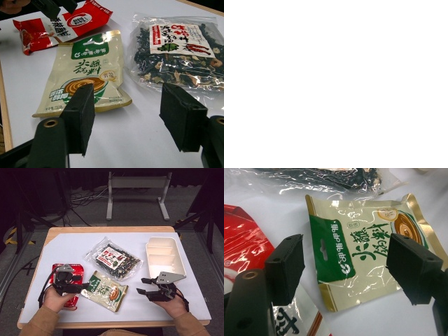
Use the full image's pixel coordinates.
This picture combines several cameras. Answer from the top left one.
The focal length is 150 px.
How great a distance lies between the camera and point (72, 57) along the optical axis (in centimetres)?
29.2

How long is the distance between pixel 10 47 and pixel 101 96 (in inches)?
10.44

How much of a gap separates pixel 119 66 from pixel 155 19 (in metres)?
0.177

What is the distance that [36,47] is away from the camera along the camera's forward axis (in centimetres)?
31.4

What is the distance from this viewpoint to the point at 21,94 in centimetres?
23.8

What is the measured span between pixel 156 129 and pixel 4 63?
30.2cm

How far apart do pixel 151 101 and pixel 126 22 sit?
24.9 cm

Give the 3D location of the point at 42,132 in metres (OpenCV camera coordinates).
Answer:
(-0.028, 0.020, 0.062)

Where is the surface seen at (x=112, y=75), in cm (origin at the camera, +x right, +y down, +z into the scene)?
(0.1, -1.2, 22.7)

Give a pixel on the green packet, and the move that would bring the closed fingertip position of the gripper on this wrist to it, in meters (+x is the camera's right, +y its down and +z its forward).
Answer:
(89, 70), offset (-0.048, -0.029, 0.138)

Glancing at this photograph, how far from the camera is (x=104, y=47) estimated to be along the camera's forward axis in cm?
29.1

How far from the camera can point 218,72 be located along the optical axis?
21.0 cm

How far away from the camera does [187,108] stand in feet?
0.228

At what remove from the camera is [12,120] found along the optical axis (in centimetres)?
20.7

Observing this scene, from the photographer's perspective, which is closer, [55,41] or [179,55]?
[179,55]

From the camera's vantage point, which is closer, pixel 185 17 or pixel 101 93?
pixel 101 93

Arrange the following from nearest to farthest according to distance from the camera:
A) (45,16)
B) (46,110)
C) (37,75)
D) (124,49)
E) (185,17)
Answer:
(46,110), (37,75), (124,49), (185,17), (45,16)

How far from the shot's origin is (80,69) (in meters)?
0.256
